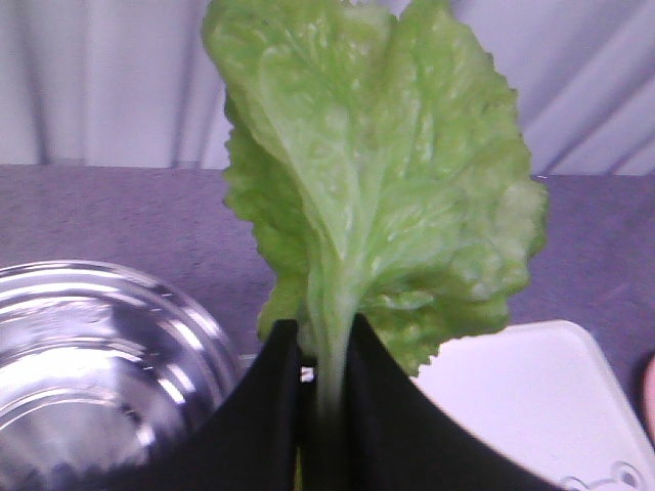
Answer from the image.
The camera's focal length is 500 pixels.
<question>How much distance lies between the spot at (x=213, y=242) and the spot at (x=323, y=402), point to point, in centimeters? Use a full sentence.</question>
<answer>Taking depth into account, the spot at (x=213, y=242) and the spot at (x=323, y=402) are 46.2 centimeters apart.</answer>
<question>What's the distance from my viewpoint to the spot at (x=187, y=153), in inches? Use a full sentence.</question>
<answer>The spot at (x=187, y=153) lies at roughly 23.4 inches from the camera.</answer>
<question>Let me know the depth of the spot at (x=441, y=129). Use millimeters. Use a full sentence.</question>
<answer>The depth of the spot at (x=441, y=129) is 123 millimeters.</answer>
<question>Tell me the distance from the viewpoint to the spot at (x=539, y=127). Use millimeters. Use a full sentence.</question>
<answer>Relative to the camera, the spot at (x=539, y=127) sits at a depth of 722 millimeters.</answer>
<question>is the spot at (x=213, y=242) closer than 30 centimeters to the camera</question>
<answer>No</answer>
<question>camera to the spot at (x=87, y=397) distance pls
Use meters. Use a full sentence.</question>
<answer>In camera coordinates, the spot at (x=87, y=397) has a depth of 0.376 meters.</answer>
